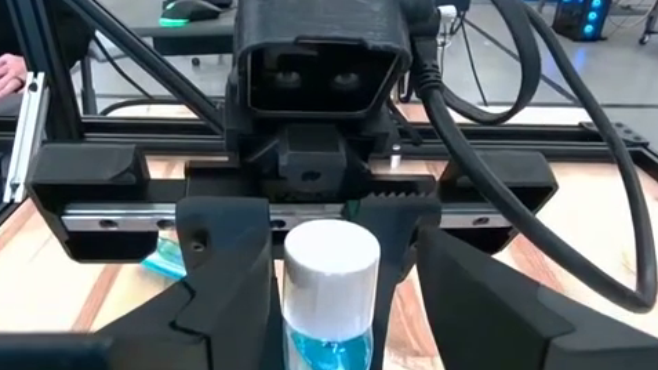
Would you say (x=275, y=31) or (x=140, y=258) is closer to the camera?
(x=275, y=31)

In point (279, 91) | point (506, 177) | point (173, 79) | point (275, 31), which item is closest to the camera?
point (275, 31)

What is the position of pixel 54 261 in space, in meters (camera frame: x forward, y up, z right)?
(0.387, -0.069, -0.246)

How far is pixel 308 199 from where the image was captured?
16.3 cm

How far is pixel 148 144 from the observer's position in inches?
21.70

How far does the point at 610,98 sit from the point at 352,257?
3.58 metres

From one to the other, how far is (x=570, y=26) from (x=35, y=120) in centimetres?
494.9

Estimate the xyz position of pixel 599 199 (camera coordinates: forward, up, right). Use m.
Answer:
(0.515, -0.016, 0.300)

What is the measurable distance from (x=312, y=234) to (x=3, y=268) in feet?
1.29

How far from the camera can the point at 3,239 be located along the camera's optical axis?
408 millimetres

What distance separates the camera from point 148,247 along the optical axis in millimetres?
176

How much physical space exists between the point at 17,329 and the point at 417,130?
1.595 ft

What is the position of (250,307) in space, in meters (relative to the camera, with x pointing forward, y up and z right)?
(0.082, -0.022, -0.014)

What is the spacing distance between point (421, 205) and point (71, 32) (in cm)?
52.8

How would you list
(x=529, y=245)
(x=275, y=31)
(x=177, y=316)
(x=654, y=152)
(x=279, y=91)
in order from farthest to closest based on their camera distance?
(x=654, y=152)
(x=529, y=245)
(x=279, y=91)
(x=275, y=31)
(x=177, y=316)

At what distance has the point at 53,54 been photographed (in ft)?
1.60

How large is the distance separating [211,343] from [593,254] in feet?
1.50

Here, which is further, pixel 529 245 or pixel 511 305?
pixel 529 245

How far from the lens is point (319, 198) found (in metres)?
0.16

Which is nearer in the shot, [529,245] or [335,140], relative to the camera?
[335,140]

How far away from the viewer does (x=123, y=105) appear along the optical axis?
2.136 feet

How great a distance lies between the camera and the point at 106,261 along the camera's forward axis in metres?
0.17

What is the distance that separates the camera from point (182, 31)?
84.2 cm
